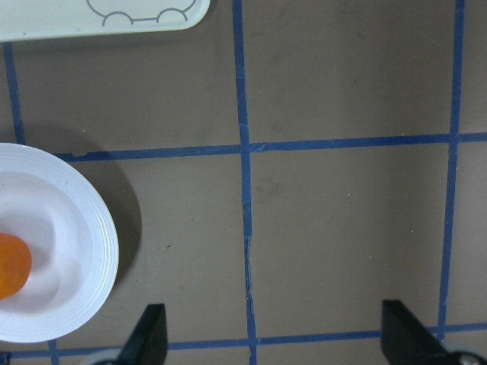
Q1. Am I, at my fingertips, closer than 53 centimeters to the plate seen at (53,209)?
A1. yes

